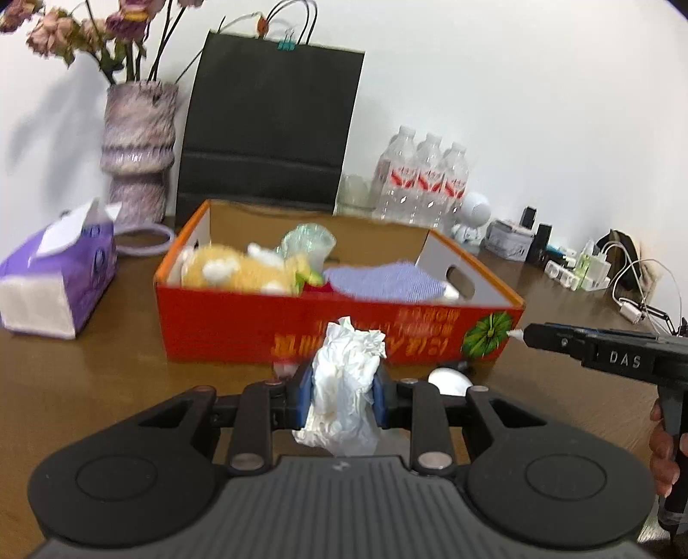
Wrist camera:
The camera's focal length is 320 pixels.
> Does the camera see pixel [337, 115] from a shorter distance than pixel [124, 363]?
no
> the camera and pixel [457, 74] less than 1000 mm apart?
yes
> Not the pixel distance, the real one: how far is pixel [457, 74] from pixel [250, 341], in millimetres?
Straight line: 657 mm.
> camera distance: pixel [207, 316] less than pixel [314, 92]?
yes
